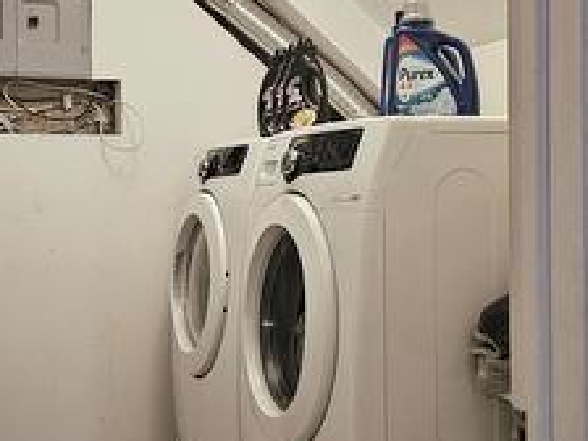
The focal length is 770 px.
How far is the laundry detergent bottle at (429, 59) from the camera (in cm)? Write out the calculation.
Opposite edges: (420, 4), (420, 115)
Actual span ≈ 24.8 cm
Span in pixels = 115 − 4 = 111 px
Distance = focal length × actual span ÷ span in pixels = 770 × 24.8 ÷ 111 = 172.0 cm
